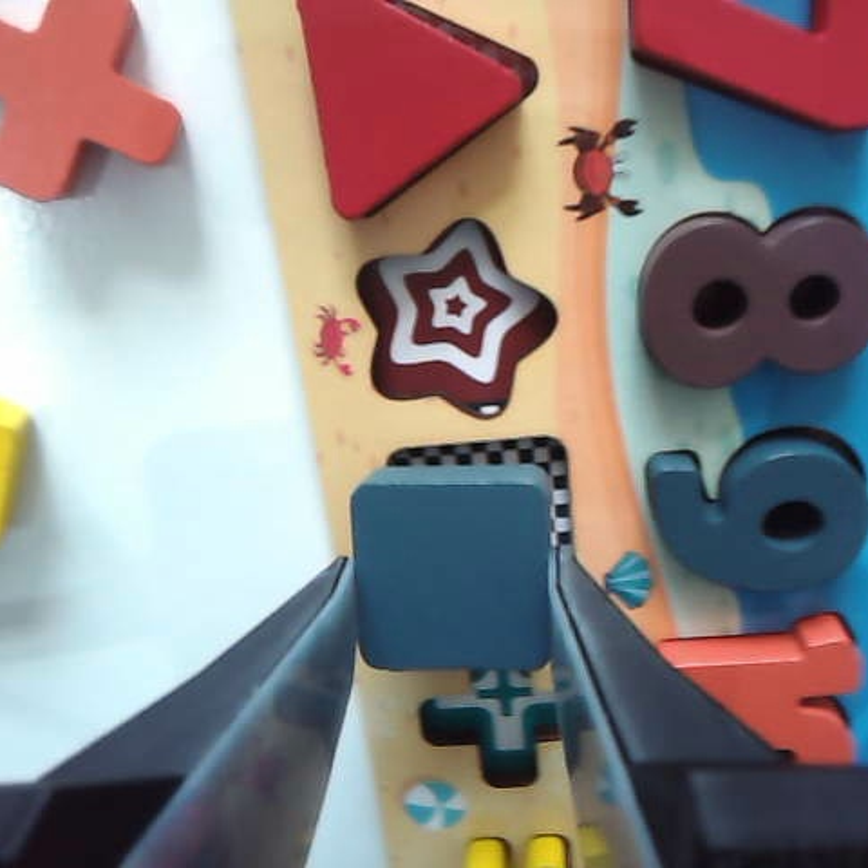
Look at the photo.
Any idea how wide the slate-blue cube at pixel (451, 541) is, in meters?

About 0.028 meters, judging by the image.

